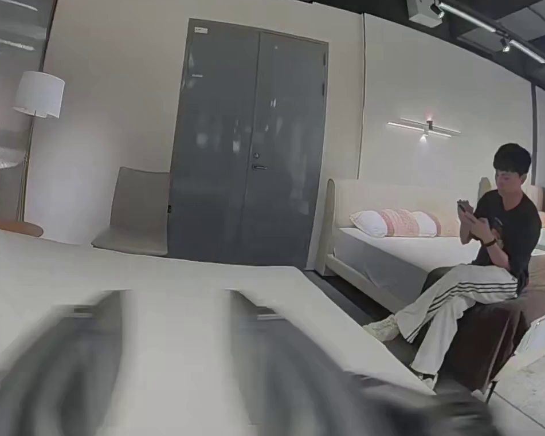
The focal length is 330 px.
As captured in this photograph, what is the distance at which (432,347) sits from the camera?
1.408 meters

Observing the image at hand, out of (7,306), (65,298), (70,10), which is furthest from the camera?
(70,10)

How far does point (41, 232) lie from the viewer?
5.406ft

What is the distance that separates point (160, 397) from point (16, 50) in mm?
2744

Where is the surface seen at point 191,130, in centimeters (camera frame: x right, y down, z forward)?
(-72.3, -78.8, 281.4)

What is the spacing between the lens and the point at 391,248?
2372 millimetres

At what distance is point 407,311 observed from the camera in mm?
1523

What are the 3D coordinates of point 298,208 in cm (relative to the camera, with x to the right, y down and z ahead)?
(26.4, -8.6, 327.1)

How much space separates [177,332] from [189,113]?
2.403 meters

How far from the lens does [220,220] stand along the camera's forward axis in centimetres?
304.6

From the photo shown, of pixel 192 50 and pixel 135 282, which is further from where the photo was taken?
pixel 192 50

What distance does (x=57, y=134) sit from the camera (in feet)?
7.887

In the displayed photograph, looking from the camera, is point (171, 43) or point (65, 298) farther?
point (171, 43)

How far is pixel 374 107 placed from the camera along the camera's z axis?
3.312 metres

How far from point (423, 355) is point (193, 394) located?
49.39 inches

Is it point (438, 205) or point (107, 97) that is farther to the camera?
point (438, 205)

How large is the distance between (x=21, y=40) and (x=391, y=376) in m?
3.099

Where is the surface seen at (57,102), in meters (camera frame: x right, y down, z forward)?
(-1.520, -0.796, 1.859)

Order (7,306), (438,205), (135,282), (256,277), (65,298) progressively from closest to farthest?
(7,306)
(65,298)
(135,282)
(256,277)
(438,205)

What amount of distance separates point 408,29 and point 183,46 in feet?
8.922

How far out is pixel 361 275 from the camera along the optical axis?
2.607 metres

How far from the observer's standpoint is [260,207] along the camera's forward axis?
314.6 cm

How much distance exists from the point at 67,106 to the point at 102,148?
53.4 cm
